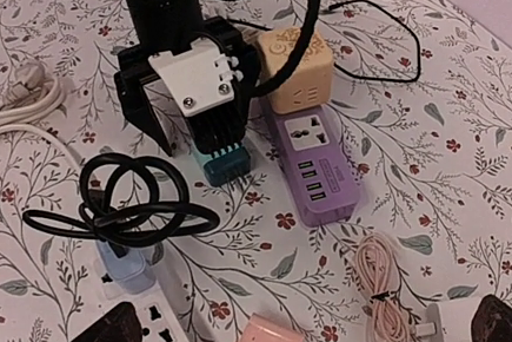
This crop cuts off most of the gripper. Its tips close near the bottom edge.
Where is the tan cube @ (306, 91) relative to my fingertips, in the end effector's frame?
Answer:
0.005m to the right; 0.038m down; 0.266m forward
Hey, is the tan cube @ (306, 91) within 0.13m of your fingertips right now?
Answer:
Nope
